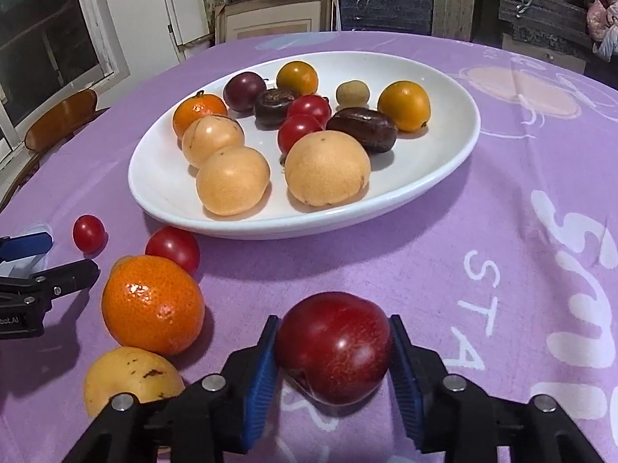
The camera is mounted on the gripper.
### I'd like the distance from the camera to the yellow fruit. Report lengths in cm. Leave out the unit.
8

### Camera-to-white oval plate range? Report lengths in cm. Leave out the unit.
15

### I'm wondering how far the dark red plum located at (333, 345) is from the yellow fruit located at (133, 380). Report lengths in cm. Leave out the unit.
7

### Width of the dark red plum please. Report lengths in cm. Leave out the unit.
4

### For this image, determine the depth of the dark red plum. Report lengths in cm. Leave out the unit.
9

